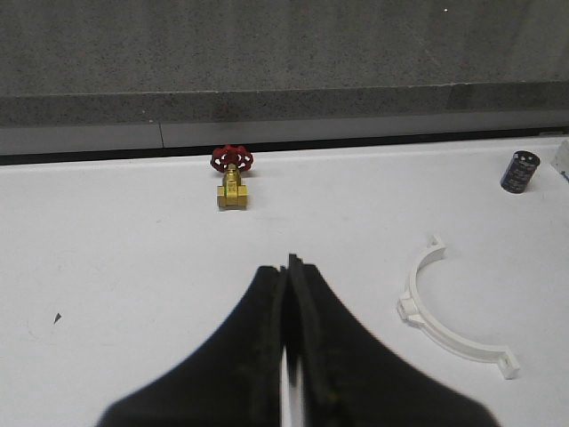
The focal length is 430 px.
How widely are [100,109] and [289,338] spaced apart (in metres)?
0.476

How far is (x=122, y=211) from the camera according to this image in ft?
1.638

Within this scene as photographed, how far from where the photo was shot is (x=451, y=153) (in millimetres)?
602

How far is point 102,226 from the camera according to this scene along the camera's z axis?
48.1 cm

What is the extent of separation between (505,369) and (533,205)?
0.781ft

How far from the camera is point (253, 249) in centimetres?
46.7

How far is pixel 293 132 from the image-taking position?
590 mm

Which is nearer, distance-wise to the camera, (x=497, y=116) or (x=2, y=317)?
(x=2, y=317)

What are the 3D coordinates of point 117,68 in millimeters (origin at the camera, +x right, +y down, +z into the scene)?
(-208, -156, 545)

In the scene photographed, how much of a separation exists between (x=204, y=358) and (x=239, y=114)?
1.596ft

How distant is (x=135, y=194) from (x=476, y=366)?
0.400 m

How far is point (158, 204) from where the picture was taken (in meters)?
0.510

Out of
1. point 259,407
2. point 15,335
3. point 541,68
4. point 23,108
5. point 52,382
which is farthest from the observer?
point 541,68

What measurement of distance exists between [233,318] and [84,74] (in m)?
0.525

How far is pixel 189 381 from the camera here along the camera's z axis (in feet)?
0.216

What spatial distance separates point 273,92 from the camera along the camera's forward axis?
1.724ft

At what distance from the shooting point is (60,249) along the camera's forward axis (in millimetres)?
456

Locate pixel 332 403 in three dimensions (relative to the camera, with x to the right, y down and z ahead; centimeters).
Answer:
(0.7, 2.9, 6.2)

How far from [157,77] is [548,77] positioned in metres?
0.497

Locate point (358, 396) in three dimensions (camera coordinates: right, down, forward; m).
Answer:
(0.010, 0.029, 0.062)

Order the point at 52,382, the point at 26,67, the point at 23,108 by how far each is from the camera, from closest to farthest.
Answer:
1. the point at 52,382
2. the point at 23,108
3. the point at 26,67

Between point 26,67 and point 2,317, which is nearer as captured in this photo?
point 2,317
